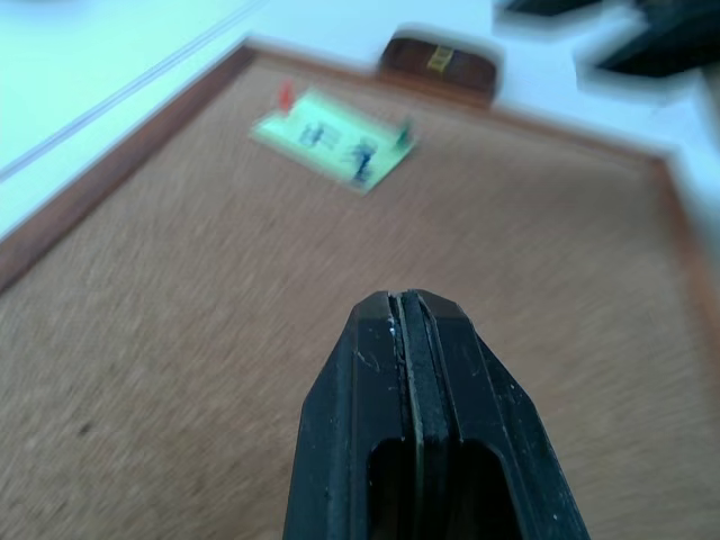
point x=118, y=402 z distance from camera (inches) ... 5.8
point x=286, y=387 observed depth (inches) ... 6.3
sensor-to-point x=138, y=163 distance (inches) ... 9.3
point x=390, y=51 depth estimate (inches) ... 13.8
